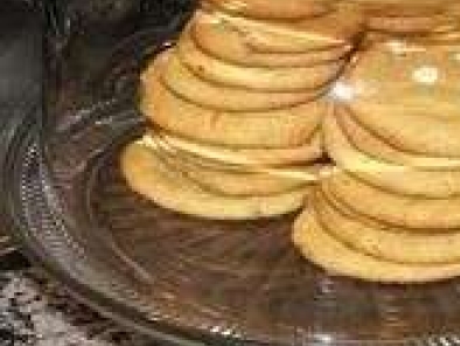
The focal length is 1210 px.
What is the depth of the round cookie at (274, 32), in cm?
62.7
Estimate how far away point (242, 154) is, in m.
0.610
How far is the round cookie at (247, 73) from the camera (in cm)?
61.1
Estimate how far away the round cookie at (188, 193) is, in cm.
61.7
